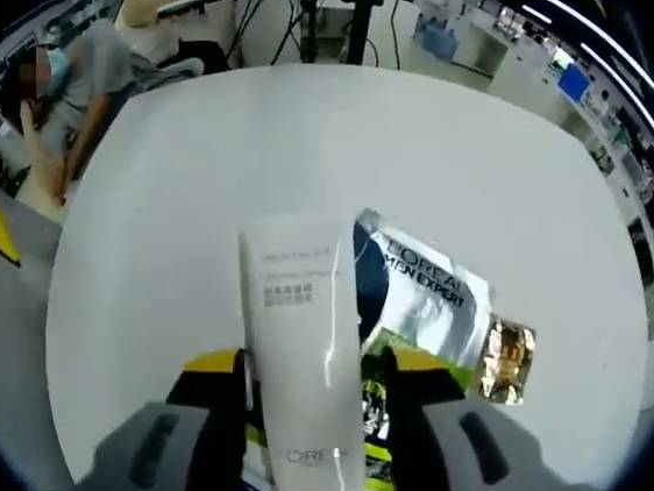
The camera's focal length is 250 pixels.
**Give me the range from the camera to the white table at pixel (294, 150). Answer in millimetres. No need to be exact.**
185 millimeters.

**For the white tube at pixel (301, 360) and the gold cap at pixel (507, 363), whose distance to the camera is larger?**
The gold cap.

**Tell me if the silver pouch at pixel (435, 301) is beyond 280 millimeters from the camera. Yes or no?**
No.

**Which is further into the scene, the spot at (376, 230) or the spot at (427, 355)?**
The spot at (376, 230).

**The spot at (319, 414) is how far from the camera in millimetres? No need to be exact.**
89 millimeters.

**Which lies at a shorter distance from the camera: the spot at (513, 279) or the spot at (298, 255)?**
The spot at (298, 255).

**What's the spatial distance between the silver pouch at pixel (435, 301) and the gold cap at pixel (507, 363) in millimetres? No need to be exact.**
82 millimeters.

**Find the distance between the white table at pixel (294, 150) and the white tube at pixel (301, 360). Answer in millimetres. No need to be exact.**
155 millimeters.

